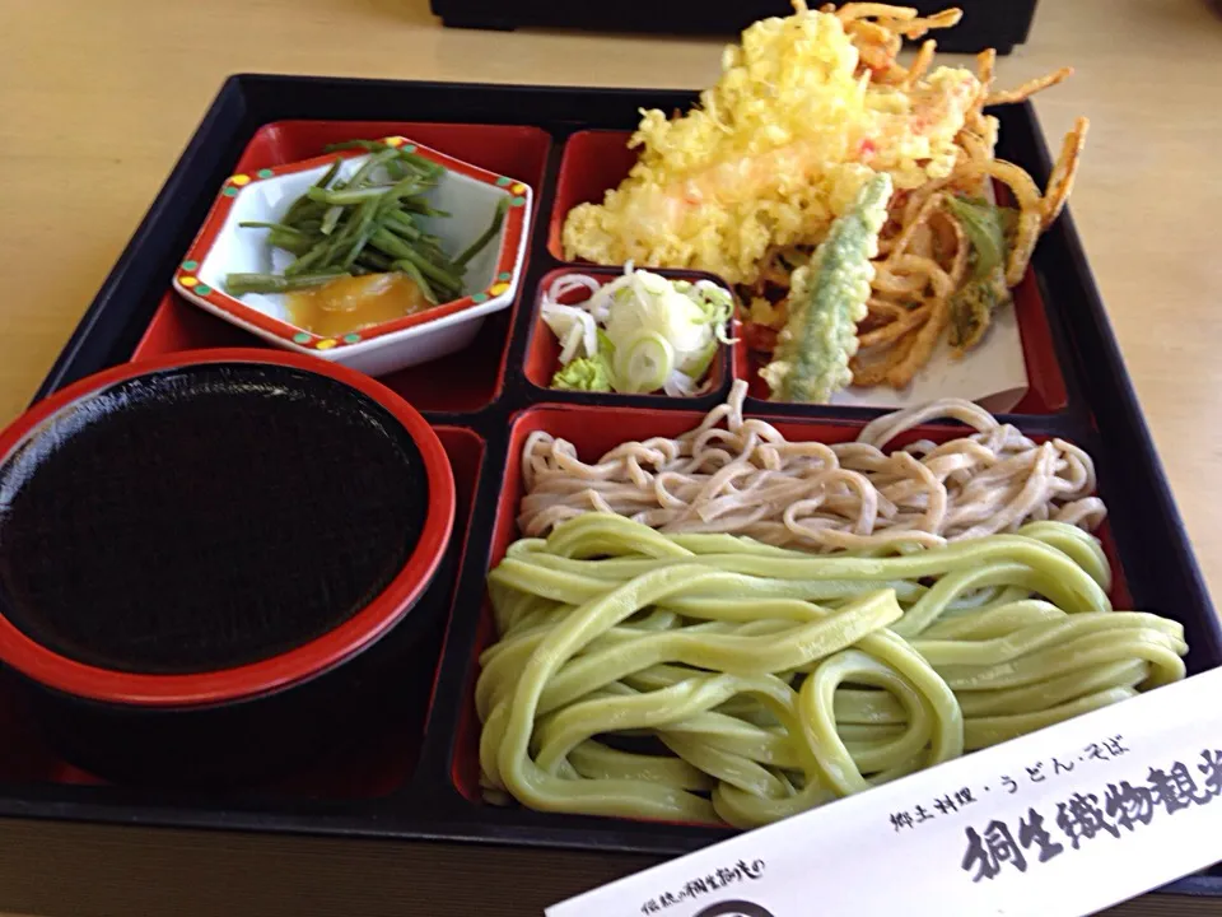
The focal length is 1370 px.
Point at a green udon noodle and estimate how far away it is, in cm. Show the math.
Location: (787, 666)
Edges: (476, 692), (1179, 631)
Apparent size = √((1179 - 476)² + (692 - 631)²) = 706 px
Real size ≈ 16.7 cm
Depth = focal length · real size / apparent size = 1370 · 16.7 / 706 = 32.4 cm
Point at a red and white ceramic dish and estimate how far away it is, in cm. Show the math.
Location: (390, 335)
Edges: (178, 266), (525, 256)
Apparent size = √((525 - 178)² + (266 - 256)²) = 347 px
Real size ≈ 10.9 cm
Depth = focal length · real size / apparent size = 1370 · 10.9 / 347 = 43.0 cm
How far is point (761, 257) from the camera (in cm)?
44.4
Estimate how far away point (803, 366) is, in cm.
40.6
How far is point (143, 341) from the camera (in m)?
0.406
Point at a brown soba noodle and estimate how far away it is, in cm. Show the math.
Location: (819, 483)
Edges: (528, 483), (1094, 483)
Apparent size = 1094 - 528 = 566 px
Real size ≈ 15.2 cm
Depth = focal length · real size / apparent size = 1370 · 15.2 / 566 = 36.8 cm
